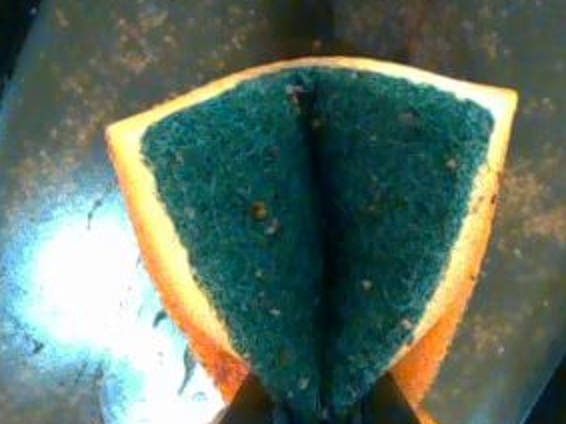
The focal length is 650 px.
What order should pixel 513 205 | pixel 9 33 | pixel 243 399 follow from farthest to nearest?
1. pixel 513 205
2. pixel 9 33
3. pixel 243 399

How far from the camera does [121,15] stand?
164 mm

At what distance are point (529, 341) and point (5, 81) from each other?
6.35 inches

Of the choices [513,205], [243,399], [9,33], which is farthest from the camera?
[513,205]

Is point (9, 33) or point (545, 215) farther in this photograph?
point (545, 215)

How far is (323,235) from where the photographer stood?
8.8 cm

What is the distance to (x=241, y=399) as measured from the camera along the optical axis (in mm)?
79

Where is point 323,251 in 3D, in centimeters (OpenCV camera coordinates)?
(0.5, 0.5, 8.7)

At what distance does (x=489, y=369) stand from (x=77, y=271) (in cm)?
12.1

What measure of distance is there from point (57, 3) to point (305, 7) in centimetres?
6.3

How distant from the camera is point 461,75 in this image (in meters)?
0.169

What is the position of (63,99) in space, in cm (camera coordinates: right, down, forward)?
(-5.7, -2.9, 16.9)

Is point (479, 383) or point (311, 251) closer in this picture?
point (311, 251)

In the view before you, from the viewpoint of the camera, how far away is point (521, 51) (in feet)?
0.551

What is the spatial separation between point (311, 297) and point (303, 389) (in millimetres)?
11

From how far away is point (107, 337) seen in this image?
188 mm

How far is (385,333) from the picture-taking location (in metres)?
0.080

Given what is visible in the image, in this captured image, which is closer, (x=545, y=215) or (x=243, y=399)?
(x=243, y=399)

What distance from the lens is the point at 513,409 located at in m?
0.196

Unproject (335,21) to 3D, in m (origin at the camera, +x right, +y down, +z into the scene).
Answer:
(0.014, -0.050, 0.165)

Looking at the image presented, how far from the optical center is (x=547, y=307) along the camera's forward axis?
0.188 meters

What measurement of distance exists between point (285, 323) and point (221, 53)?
10.3 centimetres

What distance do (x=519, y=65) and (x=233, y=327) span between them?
0.124 metres
